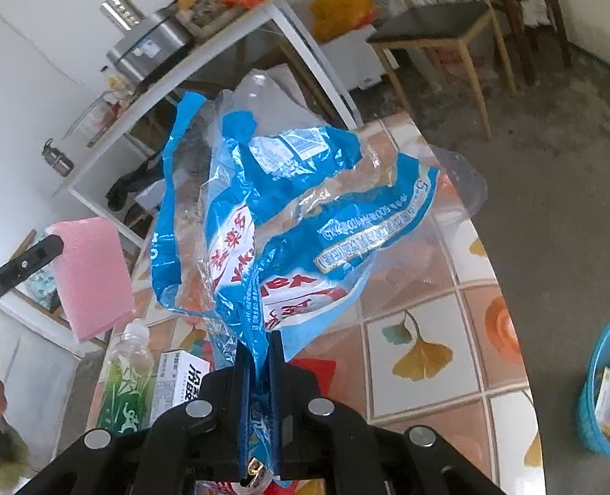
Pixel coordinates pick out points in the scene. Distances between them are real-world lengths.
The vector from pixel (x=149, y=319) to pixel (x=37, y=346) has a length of 155.0 centimeters.
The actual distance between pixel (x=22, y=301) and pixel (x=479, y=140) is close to 220.3 centimeters.
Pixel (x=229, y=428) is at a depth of 6.9 centimeters.
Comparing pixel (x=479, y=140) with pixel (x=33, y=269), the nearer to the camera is pixel (x=33, y=269).
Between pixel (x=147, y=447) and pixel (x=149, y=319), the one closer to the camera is pixel (x=147, y=447).
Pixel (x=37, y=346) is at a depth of 134.5 centimeters.
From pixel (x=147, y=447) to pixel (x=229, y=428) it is 2.1 centimeters.
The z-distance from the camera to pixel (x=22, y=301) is 123.5 centimeters.
